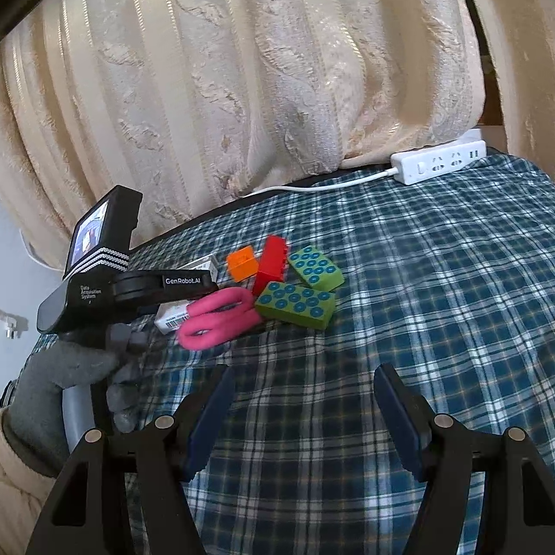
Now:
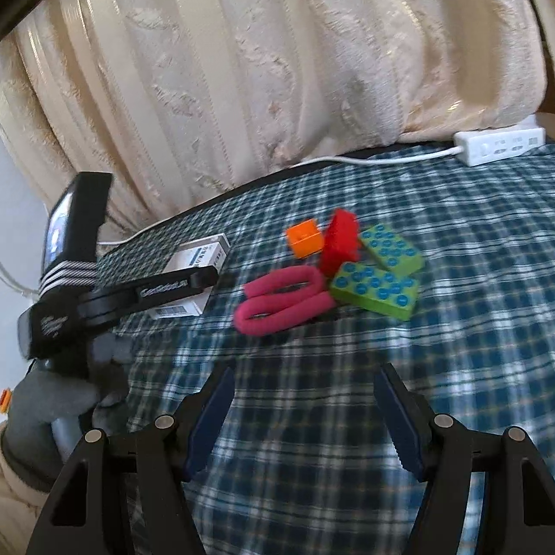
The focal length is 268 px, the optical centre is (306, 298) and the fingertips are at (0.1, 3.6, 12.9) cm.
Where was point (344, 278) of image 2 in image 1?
[268, 296]
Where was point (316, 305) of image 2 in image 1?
[245, 321]
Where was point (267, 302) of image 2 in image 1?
[205, 320]
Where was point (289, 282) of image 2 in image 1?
[223, 302]
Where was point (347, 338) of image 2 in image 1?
[270, 348]
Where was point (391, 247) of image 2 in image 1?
[314, 266]
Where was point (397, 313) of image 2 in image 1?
[312, 323]
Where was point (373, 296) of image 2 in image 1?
[291, 309]
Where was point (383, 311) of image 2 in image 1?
[301, 322]
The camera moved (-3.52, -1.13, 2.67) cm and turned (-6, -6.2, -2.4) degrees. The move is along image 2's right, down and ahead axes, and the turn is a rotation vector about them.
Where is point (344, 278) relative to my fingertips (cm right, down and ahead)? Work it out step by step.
Match in image 1: (268, 296)
Lens distortion: small
With the camera's turn undone = (268, 296) rotated by (6, 6.2, 2.4) degrees = (298, 267)
Disparity in x = 298 - 344 = -46 px
Pixels from centre = 298 - 306 = -8 px
Depth = (focal length · move right - pixels from centre · move ahead) / disparity = (268 · (-3.52) - (-8) · 2.67) / (-46) = (-943.36 - (-21.36)) / (-46) = -922 / (-46) = 20.0 cm
Right of the camera = (x - centre x) · depth / focal length = (344 - 306) · 20.0 / 268 = 2.8 cm
Down from the camera = (y - centre y) · depth / focal length = (278 - 298) · 20.0 / 268 = -1.5 cm
Offset = (right, down, depth) - fingertips = (2.8, -1.5, 20.0) - (0.1, 3.6, 12.9) = (2.7, -5.1, 7.1) cm
Between the fingers? no
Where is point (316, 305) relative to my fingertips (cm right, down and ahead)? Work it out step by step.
Match in image 1: (245, 321)
Lens distortion: small
With the camera's turn undone = (245, 321) rotated by (6, 6.2, 2.4) degrees = (275, 291)
Disparity in x = 275 - 316 = -41 px
Pixels from centre = 275 - 306 = -31 px
Depth = (focal length · move right - pixels from centre · move ahead) / disparity = (268 · (-3.52) - (-31) · 2.67) / (-41) = (-943.36 - (-82.77)) / (-41) = -860.59 / (-41) = 21.0 cm
Right of the camera = (x - centre x) · depth / focal length = (316 - 306) · 21.0 / 268 = 0.8 cm
Down from the camera = (y - centre y) · depth / focal length = (305 - 298) · 21.0 / 268 = 0.5 cm
Offset = (right, down, depth) - fingertips = (0.8, 0.5, 21.0) - (0.1, 3.6, 12.9) = (0.7, -3.1, 8.1) cm
Between the fingers? no
